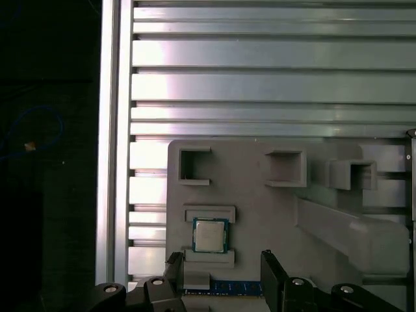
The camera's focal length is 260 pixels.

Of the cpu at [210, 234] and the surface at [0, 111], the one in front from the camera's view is the cpu at [210, 234].
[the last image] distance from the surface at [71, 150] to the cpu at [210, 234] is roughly 1091mm
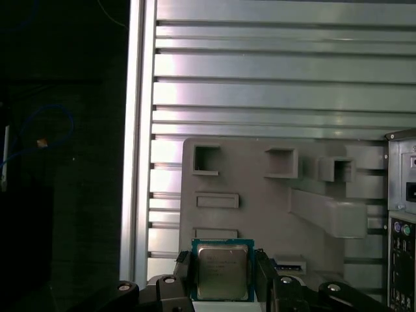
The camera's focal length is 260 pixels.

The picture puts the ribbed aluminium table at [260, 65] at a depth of 352mm.
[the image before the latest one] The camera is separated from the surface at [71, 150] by 1160mm.
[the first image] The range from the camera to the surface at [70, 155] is 1159mm.
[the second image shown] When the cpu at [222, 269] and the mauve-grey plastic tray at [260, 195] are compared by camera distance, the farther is the mauve-grey plastic tray.
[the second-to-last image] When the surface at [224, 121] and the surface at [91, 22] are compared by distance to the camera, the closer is the surface at [224, 121].
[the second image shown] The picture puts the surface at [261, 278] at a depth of 124mm.
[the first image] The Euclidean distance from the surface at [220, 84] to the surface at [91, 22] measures 1163mm.
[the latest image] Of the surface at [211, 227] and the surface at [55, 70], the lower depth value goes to the surface at [211, 227].
